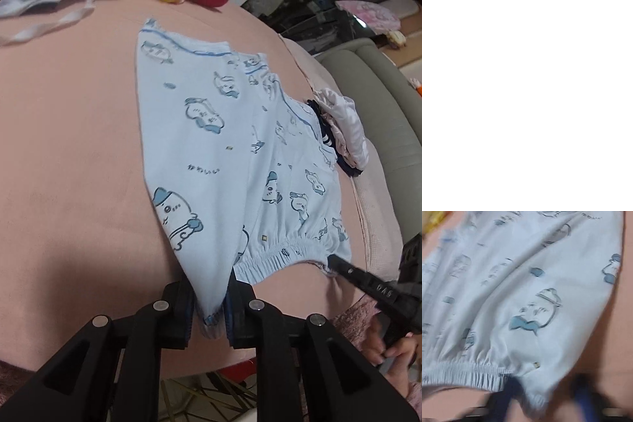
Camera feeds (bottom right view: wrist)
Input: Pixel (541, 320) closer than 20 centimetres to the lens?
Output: Yes.
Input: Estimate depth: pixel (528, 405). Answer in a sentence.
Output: Pixel (528, 405) lies at roughly 10.1 centimetres from the camera.
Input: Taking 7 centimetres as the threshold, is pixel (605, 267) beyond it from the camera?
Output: Yes.
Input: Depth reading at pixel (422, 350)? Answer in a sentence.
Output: Relative to the camera, pixel (422, 350) sits at a depth of 18.2 centimetres.
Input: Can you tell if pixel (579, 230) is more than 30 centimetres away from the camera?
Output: No.
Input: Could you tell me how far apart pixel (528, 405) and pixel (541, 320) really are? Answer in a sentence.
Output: Pixel (541, 320) lies at a distance from pixel (528, 405) of about 5.5 centimetres.
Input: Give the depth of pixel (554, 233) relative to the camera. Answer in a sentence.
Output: Pixel (554, 233) lies at roughly 15.1 centimetres from the camera.
